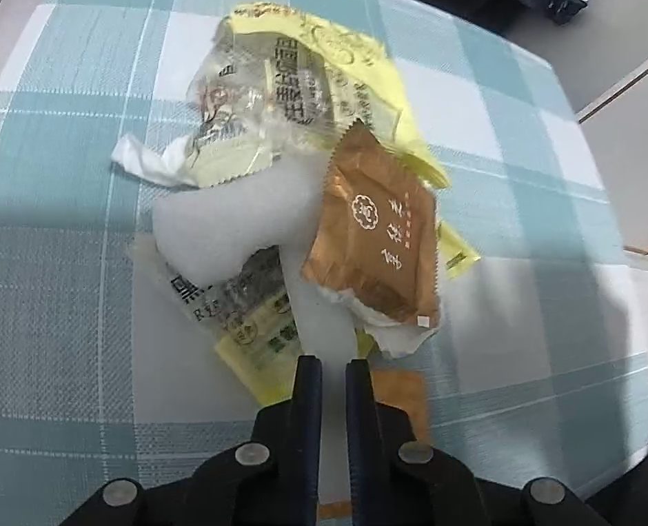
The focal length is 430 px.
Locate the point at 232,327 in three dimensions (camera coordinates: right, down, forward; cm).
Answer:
(-3.4, 2.4, 15.3)

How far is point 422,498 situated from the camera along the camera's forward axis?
6.4cm

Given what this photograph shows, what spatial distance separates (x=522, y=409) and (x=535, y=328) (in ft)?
0.162

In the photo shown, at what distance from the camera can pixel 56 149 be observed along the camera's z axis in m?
0.152

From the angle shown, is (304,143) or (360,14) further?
(360,14)

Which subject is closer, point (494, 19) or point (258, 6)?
point (258, 6)

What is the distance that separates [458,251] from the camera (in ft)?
0.639

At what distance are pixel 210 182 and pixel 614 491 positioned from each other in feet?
1.084

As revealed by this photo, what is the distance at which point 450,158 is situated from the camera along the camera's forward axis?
24.3 centimetres

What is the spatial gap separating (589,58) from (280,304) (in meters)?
0.454

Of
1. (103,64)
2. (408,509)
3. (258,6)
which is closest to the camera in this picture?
(408,509)

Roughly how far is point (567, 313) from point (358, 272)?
0.193m

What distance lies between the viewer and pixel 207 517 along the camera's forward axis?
0.055 m

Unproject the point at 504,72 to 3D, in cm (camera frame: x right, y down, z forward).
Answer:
(15.2, -16.1, 31.0)

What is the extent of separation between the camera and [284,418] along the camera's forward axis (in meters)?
0.087

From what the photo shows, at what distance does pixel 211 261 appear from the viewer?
0.135 meters

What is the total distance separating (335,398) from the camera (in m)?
0.117

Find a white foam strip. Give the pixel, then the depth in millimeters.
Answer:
(325,312), 125 millimeters
